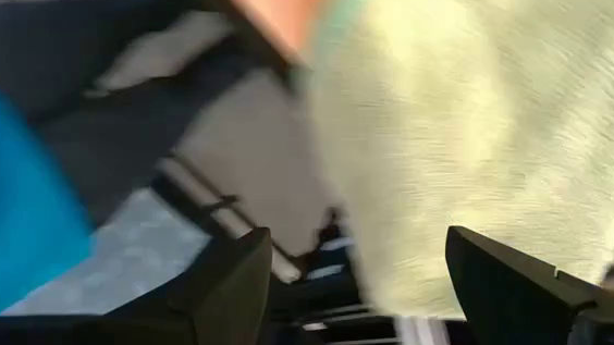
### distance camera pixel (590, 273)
approx. 14.8 centimetres

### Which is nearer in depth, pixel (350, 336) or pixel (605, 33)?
pixel (605, 33)

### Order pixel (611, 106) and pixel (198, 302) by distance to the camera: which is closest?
pixel (198, 302)

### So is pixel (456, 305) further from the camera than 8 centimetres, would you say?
yes

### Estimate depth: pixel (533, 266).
approx. 7.3 centimetres

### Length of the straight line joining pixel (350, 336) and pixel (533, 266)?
approx. 38.8 centimetres

